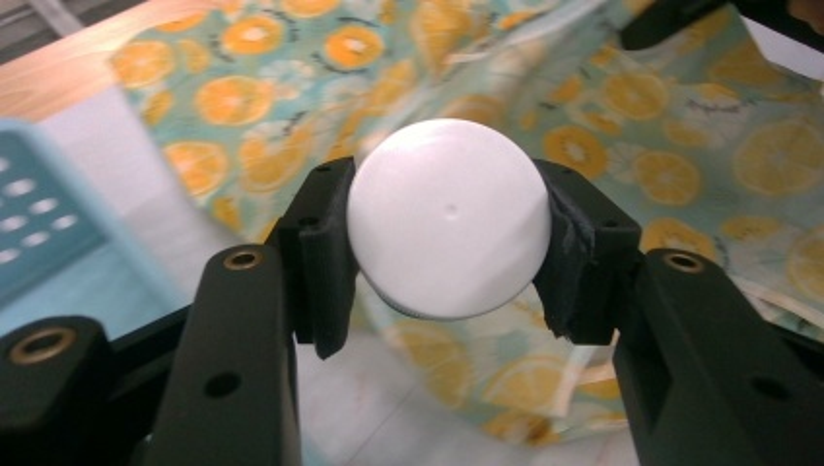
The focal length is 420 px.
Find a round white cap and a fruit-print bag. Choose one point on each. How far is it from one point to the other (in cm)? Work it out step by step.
Round white cap: at (447, 216), depth ≈ 8.4 cm
Fruit-print bag: at (273, 84), depth ≈ 31.3 cm
Offset across the image ≈ 15.4 cm
Depth offset = 31.3 - 8.4 = 22.9 cm
Distance = sqrt(offset across the image^2 + depth offset^2) = sqrt(15.4^2 + 22.9^2) = 27.6 cm
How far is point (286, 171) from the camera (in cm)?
22.4
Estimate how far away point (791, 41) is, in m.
0.39
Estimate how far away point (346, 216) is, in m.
0.09
